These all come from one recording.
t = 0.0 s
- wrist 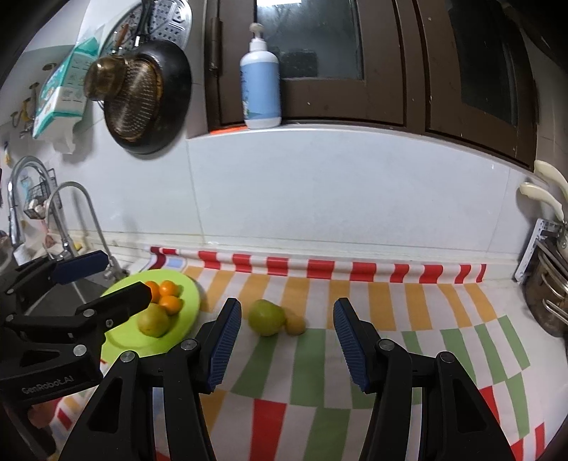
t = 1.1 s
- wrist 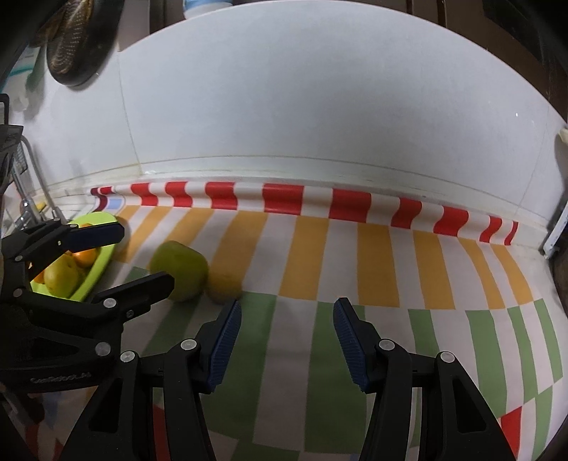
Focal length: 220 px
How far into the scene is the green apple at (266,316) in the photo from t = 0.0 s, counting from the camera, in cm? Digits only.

25.6

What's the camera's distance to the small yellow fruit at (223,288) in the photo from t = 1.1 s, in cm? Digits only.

15.6

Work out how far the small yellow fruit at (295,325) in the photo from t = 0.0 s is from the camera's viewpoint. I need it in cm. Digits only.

26.7

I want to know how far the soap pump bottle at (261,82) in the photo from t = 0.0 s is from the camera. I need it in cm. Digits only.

25.4

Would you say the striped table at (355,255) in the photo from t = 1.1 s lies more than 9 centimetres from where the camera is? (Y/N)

Y

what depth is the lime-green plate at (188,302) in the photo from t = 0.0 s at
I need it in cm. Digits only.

30.9

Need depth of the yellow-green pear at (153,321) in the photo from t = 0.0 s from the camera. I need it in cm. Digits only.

23.8

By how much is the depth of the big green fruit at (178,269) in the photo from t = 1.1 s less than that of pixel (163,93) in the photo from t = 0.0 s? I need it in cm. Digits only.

9.0

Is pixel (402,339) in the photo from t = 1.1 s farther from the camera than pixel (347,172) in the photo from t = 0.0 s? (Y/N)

N

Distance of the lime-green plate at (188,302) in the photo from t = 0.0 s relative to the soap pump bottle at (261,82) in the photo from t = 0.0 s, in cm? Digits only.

35.1

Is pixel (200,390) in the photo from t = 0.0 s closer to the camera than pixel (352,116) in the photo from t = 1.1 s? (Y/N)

Y

